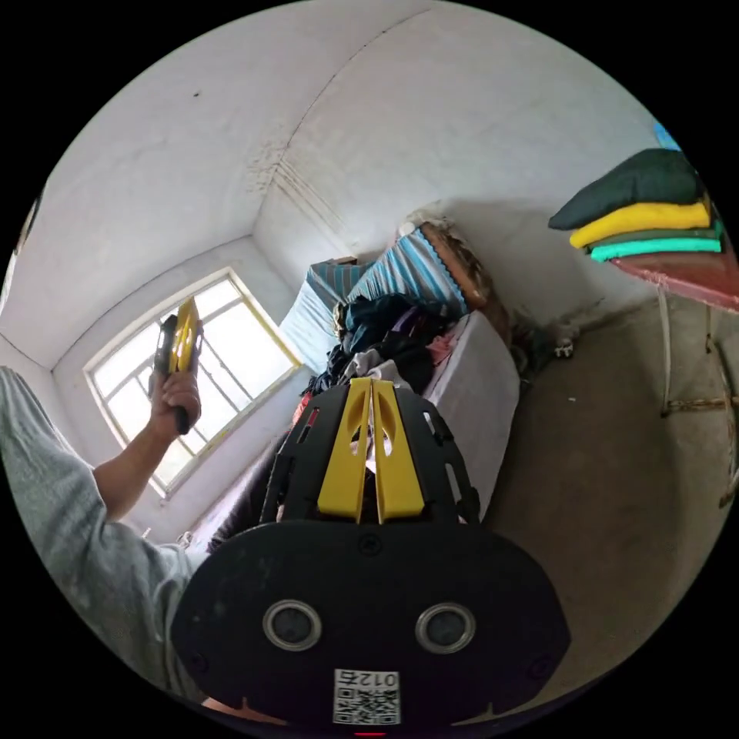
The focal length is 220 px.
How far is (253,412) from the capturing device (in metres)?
2.84

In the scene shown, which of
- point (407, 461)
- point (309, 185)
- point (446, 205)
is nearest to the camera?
point (407, 461)

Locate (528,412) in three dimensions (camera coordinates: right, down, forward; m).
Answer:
(1.235, 0.281, 1.405)

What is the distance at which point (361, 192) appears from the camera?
1983 mm

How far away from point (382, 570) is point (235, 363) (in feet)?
12.21

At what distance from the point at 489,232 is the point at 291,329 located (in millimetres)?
2744

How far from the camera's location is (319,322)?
95.11 inches

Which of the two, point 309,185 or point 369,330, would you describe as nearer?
point 369,330

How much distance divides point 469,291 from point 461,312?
0.18 m

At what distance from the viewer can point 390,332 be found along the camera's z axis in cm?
139.0

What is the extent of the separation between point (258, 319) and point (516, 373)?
3.79 metres

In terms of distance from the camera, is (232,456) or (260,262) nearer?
(232,456)

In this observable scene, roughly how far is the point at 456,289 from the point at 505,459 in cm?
127.9

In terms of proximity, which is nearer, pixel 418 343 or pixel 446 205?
pixel 418 343

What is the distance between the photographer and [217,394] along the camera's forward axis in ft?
9.22

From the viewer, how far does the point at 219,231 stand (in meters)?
2.54

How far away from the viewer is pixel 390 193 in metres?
1.84

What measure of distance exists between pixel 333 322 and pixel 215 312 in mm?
2393

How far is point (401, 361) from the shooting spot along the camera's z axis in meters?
1.18

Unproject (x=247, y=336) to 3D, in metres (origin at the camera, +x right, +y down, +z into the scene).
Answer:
(-2.063, -0.673, 3.259)

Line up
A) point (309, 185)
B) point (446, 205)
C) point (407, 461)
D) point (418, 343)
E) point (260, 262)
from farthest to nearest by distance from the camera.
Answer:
point (260, 262) → point (309, 185) → point (446, 205) → point (418, 343) → point (407, 461)

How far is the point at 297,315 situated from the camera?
2654 mm

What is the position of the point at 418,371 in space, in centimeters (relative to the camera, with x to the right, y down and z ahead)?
(25.6, -2.9, 112.4)
